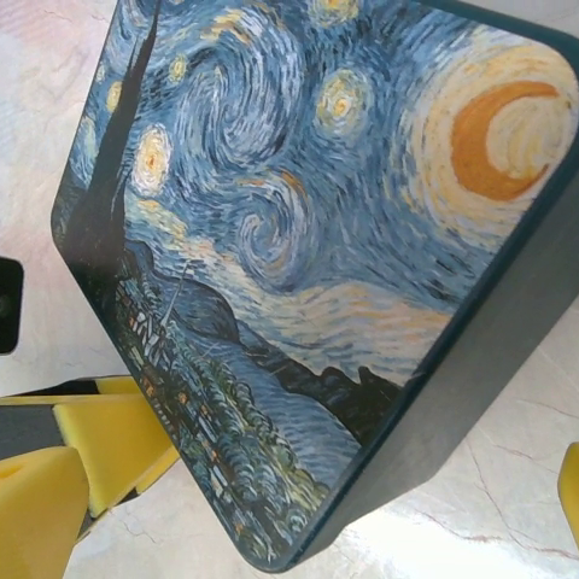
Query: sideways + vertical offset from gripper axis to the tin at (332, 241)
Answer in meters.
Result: 0.002 meters to the right, then 0.037 meters up
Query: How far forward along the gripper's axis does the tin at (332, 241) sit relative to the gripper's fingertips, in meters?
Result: 0.029 meters
